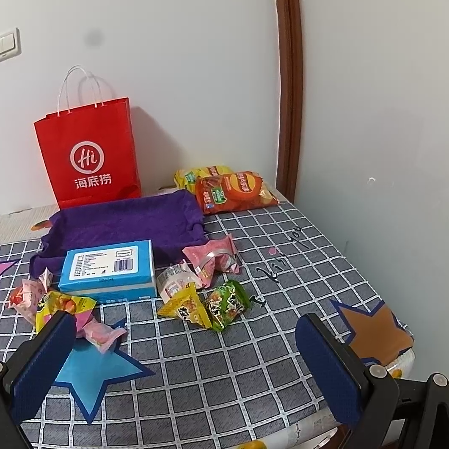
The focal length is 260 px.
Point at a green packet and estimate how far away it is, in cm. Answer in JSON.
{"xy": [229, 299], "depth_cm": 35.7}
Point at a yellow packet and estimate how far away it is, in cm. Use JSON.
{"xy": [184, 305], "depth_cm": 35.1}
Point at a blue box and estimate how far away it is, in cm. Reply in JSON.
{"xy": [116, 273], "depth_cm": 39.0}
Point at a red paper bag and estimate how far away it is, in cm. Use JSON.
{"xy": [86, 143], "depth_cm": 55.0}
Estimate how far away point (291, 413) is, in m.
0.247
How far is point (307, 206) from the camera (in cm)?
77.3
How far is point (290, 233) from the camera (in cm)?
54.1
